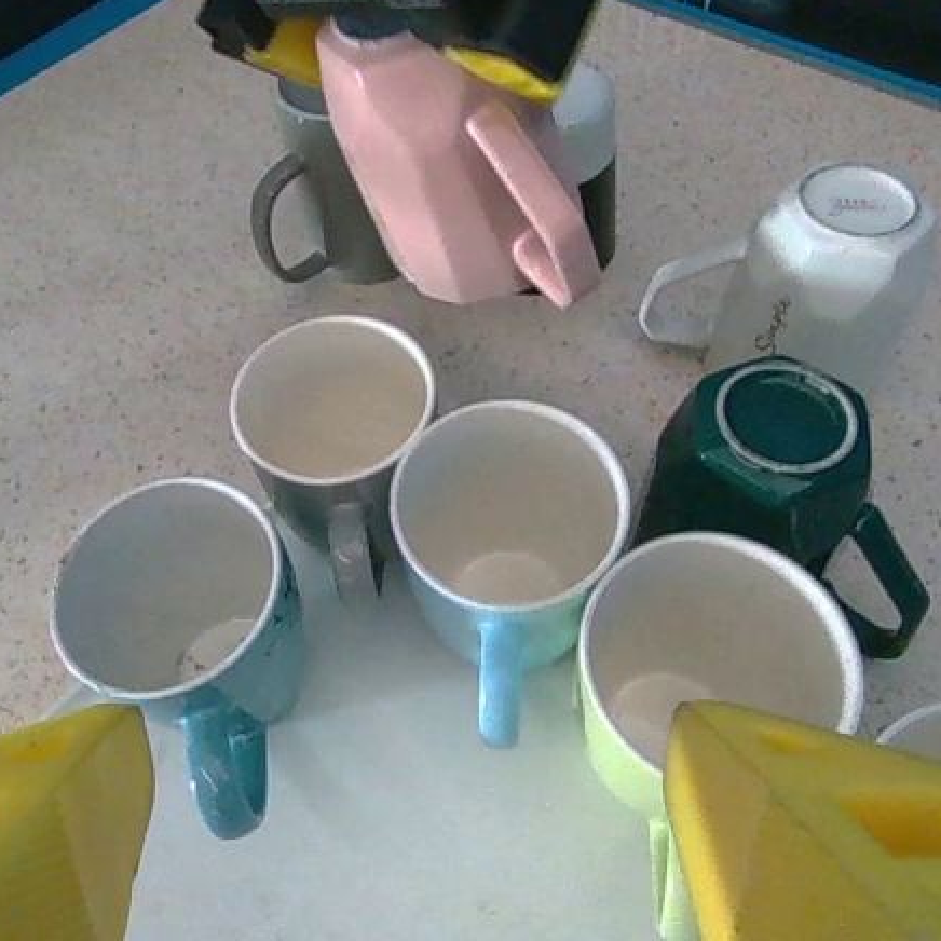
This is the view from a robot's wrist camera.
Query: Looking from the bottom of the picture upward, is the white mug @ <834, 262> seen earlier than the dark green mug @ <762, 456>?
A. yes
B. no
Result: B. no
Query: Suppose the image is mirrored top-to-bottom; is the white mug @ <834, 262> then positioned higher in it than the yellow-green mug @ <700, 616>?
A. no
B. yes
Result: A. no
